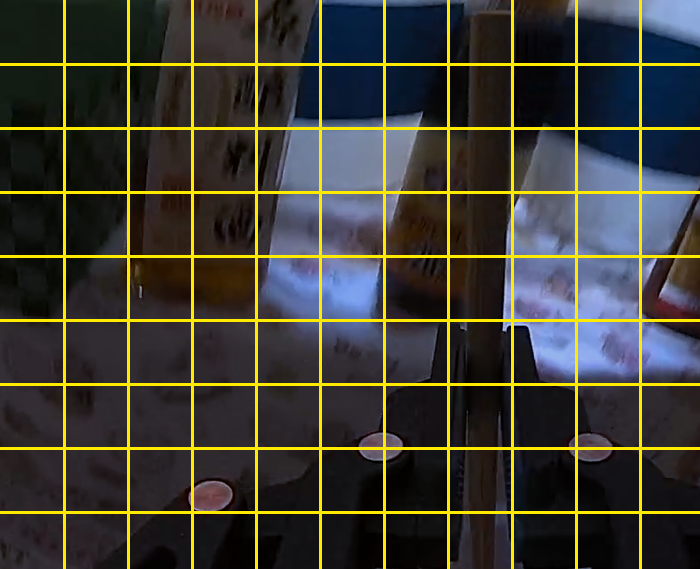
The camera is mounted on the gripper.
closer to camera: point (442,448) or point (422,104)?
Point (442,448), I think.

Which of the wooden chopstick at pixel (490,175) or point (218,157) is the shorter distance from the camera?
The wooden chopstick at pixel (490,175), I think.

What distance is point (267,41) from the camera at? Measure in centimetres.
19.9 centimetres, roughly.

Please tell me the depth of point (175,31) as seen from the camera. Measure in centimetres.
Estimated at 18.8 centimetres.

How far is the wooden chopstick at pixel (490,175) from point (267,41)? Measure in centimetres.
Around 14.8 centimetres, point to point.

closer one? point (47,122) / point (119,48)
Point (47,122).

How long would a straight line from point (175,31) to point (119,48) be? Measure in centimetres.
The distance is about 4.8 centimetres.

